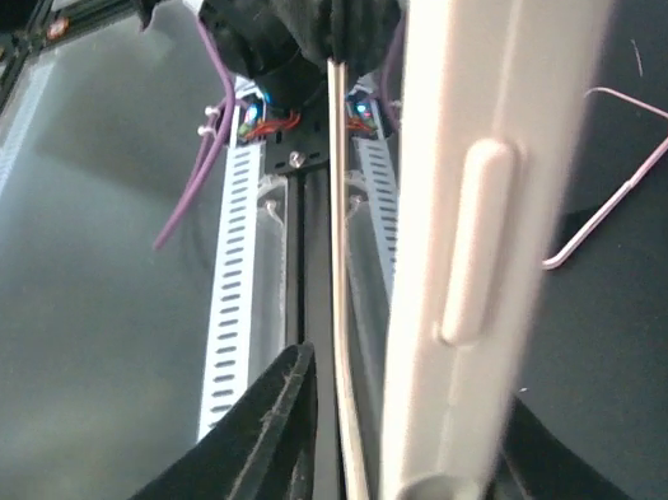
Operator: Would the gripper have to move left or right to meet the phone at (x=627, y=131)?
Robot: right
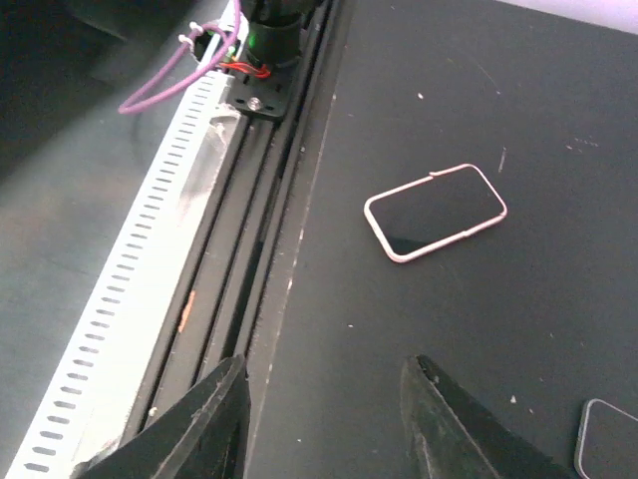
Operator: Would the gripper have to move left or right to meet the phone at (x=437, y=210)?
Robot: right
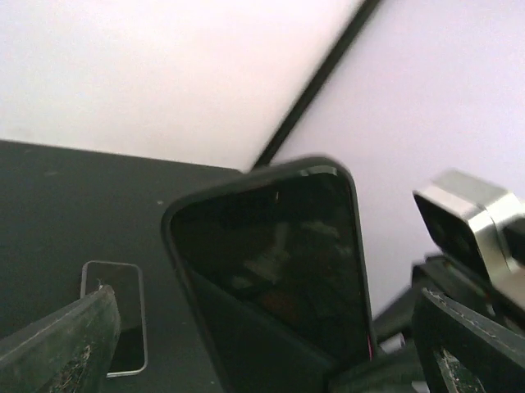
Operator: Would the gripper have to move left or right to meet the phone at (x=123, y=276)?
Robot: left
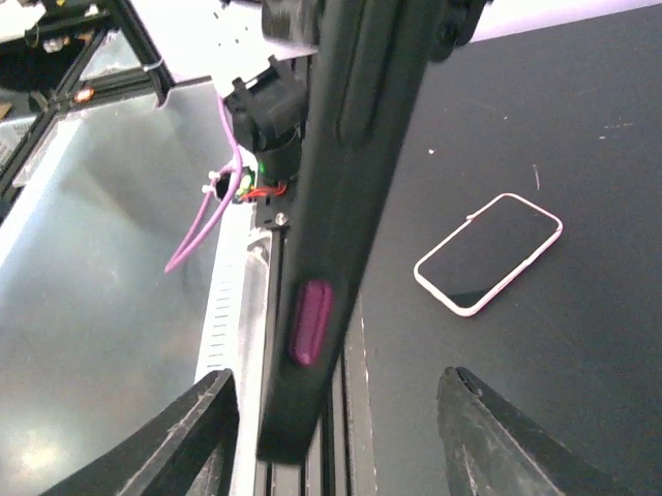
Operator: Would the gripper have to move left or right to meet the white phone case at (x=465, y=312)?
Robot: right
